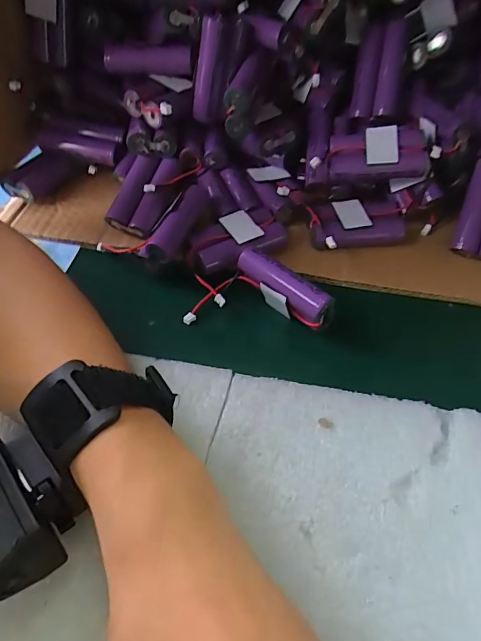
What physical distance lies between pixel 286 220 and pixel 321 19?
13.9 cm

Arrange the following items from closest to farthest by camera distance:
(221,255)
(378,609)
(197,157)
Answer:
(378,609)
(221,255)
(197,157)

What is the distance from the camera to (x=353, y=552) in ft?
0.634

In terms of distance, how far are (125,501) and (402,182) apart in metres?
0.284

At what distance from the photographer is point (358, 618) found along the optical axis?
17.9 centimetres

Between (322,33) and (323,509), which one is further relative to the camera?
(322,33)

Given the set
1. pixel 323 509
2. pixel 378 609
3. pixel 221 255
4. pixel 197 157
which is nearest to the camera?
pixel 378 609

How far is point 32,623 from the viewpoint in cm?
17.6

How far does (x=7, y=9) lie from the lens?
0.334 meters

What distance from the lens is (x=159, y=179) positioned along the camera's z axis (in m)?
0.321

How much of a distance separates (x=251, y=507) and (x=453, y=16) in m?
0.379

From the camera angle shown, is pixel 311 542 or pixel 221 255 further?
pixel 221 255

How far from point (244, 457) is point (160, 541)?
0.083 metres

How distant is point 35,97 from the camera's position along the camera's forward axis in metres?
0.359

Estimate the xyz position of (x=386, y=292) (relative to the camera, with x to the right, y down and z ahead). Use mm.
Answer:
(102, -19, 301)

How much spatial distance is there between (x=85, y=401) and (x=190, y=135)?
0.749 feet

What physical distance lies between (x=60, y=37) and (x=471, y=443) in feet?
1.313

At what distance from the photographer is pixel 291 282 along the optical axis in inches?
10.30

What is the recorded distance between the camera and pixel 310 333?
279mm

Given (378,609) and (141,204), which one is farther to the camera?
(141,204)

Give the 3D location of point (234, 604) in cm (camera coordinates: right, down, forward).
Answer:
(-0.2, 8.7, 13.3)

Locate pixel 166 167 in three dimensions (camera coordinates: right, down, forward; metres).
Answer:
(-0.056, -0.115, 0.323)

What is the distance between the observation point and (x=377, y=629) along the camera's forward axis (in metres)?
0.177
